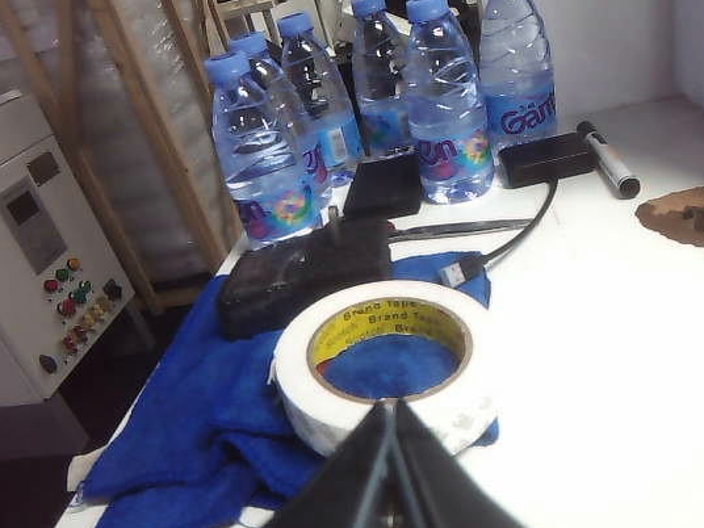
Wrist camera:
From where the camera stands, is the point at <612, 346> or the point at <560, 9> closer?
point at <612, 346>

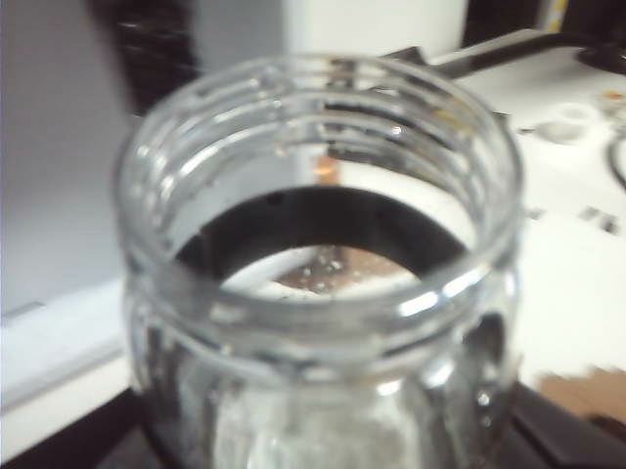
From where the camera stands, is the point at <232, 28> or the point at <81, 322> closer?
point at <232, 28>

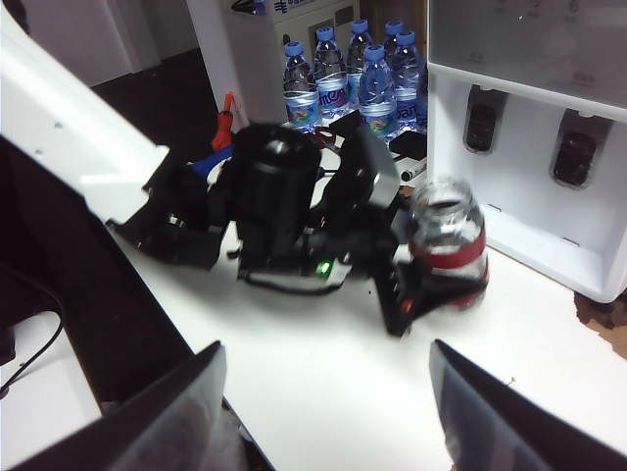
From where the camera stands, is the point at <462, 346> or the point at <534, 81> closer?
point at <534, 81>

